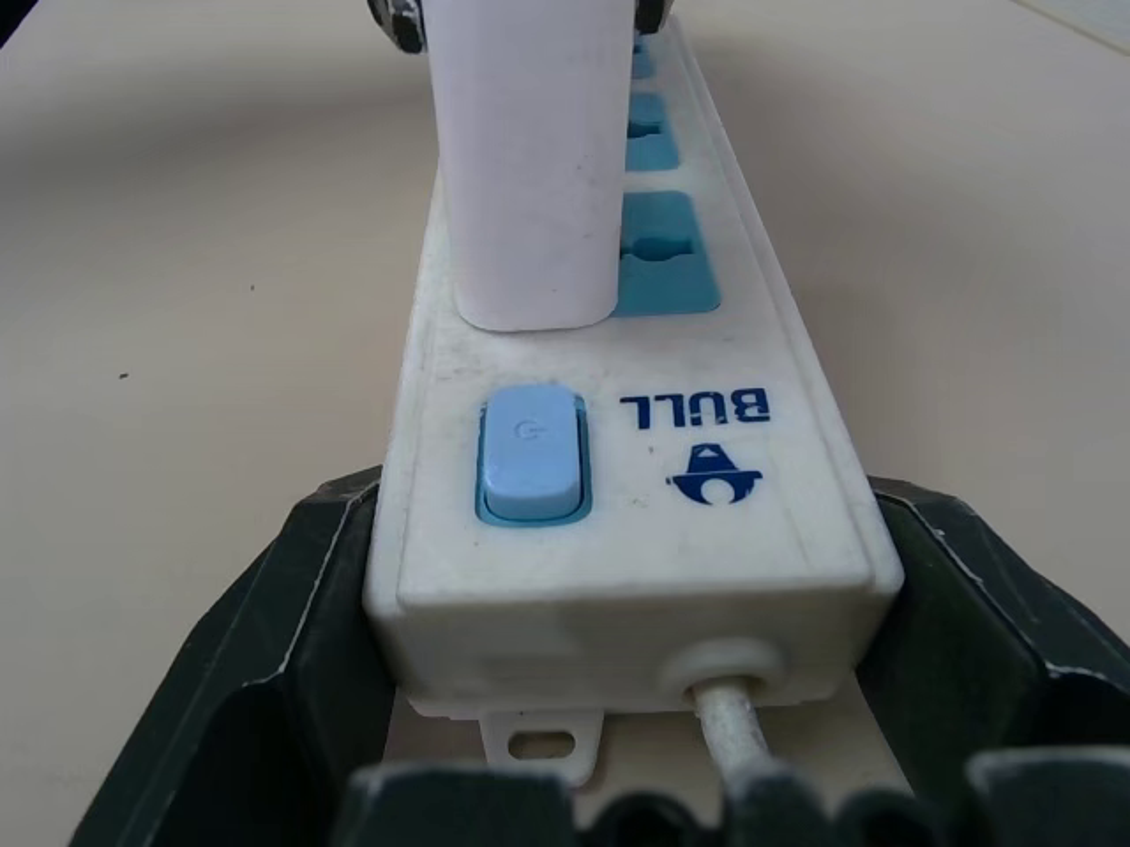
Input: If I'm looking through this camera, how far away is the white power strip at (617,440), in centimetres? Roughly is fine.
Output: Approx. 8 cm
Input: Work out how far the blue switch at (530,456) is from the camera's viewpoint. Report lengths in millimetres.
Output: Approx. 76 mm
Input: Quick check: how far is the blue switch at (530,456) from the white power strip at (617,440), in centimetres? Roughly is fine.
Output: Approx. 1 cm
